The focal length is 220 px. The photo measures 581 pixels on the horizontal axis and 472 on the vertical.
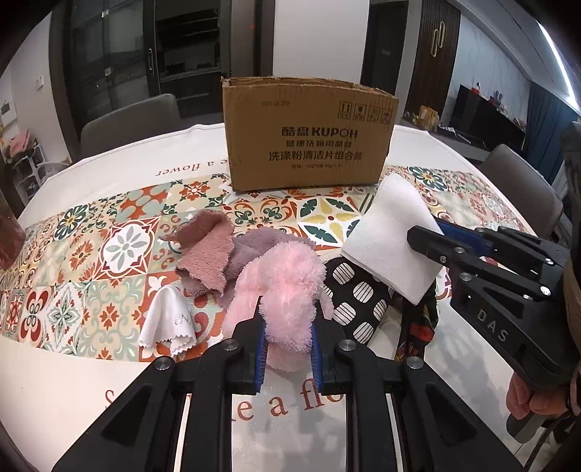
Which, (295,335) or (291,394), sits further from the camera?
(291,394)

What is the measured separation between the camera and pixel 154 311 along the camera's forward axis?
155 millimetres

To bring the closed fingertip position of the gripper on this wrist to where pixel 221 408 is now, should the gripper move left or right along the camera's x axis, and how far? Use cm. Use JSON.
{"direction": "left", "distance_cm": 1.8}

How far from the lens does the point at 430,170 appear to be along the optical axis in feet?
1.373

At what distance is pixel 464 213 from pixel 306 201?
0.307 meters

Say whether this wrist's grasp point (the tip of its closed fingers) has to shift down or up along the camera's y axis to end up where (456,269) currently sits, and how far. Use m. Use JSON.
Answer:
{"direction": "up", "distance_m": 0.023}

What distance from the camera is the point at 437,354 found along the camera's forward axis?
16.6 centimetres

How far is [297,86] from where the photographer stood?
204mm

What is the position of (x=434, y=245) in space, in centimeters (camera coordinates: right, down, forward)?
(9.5, -0.1, 12.2)

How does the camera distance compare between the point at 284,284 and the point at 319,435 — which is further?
the point at 319,435

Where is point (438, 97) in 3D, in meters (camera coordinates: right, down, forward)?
(1.877, -1.876, 1.836)

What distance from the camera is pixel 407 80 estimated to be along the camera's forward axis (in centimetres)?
177.0

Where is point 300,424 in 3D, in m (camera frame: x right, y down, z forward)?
(0.009, 0.136, 0.132)

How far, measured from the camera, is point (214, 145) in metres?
0.429

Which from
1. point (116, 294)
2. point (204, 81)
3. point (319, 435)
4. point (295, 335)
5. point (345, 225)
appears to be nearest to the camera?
point (295, 335)

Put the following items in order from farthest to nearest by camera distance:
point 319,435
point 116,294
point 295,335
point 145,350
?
1. point 116,294
2. point 145,350
3. point 319,435
4. point 295,335

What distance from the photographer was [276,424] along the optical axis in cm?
13.1

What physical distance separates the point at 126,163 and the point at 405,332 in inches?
23.55

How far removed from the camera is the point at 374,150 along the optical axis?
0.285m

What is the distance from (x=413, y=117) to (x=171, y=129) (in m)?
2.513

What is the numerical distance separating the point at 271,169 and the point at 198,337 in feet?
0.724

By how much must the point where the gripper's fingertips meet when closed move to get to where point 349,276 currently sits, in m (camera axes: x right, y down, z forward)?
(0.050, -0.011, 0.046)

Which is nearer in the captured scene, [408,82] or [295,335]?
[295,335]

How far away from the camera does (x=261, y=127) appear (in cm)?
23.7

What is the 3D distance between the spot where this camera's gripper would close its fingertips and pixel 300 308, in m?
0.038

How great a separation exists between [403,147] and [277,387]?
0.592 meters

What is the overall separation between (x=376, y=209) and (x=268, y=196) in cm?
17.5
